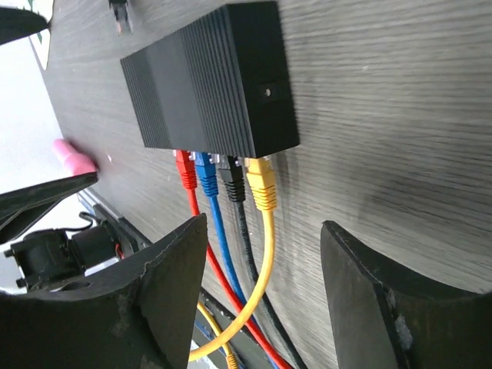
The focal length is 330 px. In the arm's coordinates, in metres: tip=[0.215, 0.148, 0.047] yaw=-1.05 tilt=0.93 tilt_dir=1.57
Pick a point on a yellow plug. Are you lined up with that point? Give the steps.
Yellow plug: at (262, 185)
Where the gripper would land if lowered straight down: (315, 197)
Error right in the picture: about -0.020 m
Error up in the picture: about 0.005 m
Picture right, in the arm's axes = (cos(yaw), sin(yaw)) = (cos(-1.05), sin(-1.05)) = (0.498, -0.867)
Picture up, in the arm's axes = (-sin(yaw), cos(yaw)) = (0.867, 0.498)
Move = error right * picture right + error up * picture up = -0.020 * (0.498, -0.867) + 0.005 * (0.867, 0.498) = (-0.006, 0.020) m
Goal = tip + move = (0.215, 0.148) + (-0.006, 0.020) = (0.209, 0.168) m
Distance to move = sqrt((-0.006)^2 + 0.020^2) = 0.021 m
Lined up (within 0.02 m)? 0.021 >= 0.02, so no
